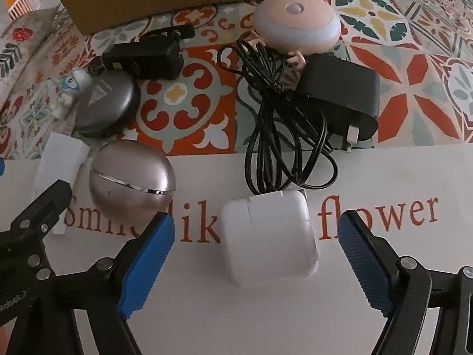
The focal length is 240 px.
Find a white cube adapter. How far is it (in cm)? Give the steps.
Location: (270, 236)
Edges: (222, 249), (312, 228)
Size in pixels = √((312 − 222)² + (249 − 228)²) = 92 px
Physical size ≈ 4.2 cm
Distance = focal length × physical size ÷ size in pixels = 240 × 4.2 ÷ 92 = 11.0 cm
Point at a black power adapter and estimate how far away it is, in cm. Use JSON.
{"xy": [340, 97], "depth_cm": 13.1}
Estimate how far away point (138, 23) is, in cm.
21.5
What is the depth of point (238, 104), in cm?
16.6
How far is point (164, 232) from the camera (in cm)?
9.8
